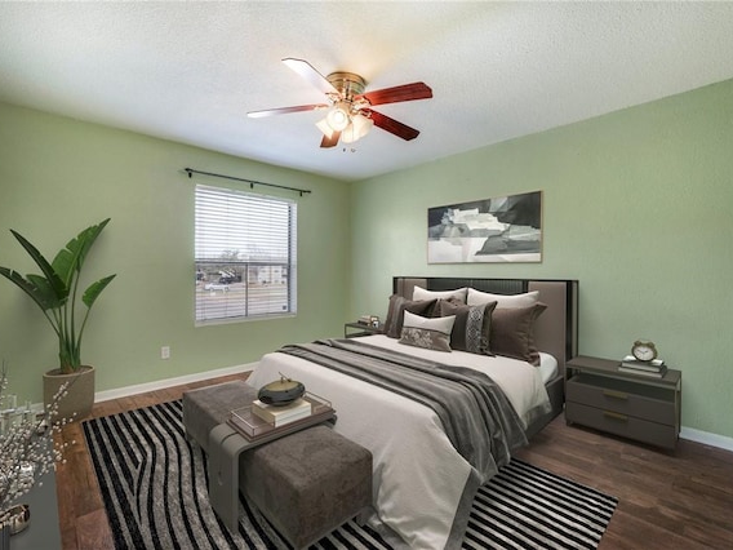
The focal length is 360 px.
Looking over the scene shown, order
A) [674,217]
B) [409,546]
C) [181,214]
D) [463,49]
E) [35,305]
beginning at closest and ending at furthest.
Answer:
[409,546] < [463,49] < [674,217] < [35,305] < [181,214]

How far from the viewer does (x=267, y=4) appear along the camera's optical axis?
185 cm

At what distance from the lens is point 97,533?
68.1 inches

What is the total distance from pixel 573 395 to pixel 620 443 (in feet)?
1.35

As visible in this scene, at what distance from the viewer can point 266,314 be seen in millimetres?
4700

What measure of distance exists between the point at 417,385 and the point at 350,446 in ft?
1.80

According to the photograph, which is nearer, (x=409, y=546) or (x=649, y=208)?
(x=409, y=546)

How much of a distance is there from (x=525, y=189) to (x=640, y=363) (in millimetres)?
1794

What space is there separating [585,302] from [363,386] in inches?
86.7

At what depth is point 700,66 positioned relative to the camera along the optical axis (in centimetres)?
230

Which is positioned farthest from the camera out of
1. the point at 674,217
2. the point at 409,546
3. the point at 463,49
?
the point at 674,217

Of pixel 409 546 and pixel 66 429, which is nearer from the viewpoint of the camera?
pixel 409 546

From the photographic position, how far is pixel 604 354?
3.02m

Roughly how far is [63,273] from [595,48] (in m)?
4.22

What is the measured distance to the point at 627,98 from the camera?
2.74 metres

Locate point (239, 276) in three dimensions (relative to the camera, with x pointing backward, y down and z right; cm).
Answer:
(-444, 2, -155)

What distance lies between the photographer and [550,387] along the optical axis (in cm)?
287

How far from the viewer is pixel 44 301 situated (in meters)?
2.93

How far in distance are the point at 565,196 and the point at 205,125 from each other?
3.38 m

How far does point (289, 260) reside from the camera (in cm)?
493

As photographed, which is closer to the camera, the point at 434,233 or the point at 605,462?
the point at 605,462

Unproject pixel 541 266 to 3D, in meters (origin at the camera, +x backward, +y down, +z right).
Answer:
(-3.42, -0.08, 1.67)

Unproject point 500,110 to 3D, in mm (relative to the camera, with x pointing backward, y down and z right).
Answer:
(-2975, -1364, 1108)
